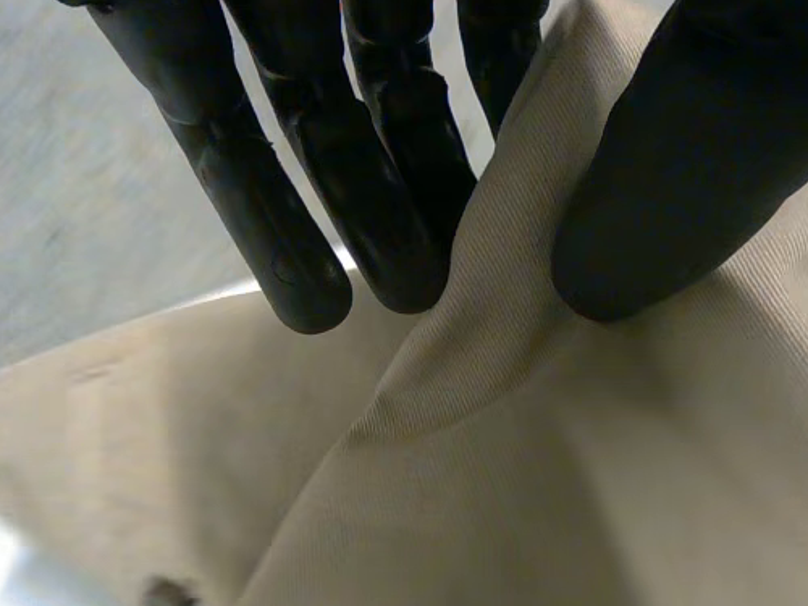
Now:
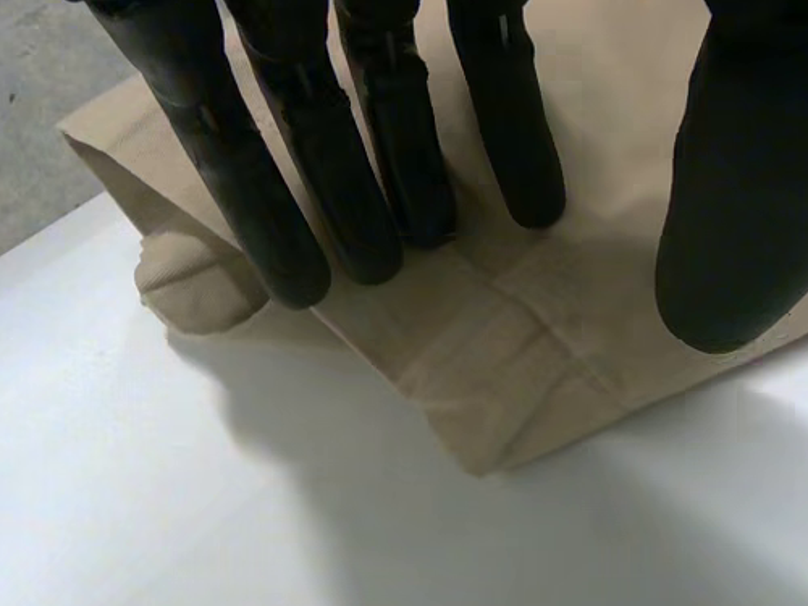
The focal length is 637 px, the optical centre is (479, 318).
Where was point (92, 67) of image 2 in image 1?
[138, 218]
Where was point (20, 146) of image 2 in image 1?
[49, 276]
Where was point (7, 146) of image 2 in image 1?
[37, 274]
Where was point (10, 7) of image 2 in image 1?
[80, 159]
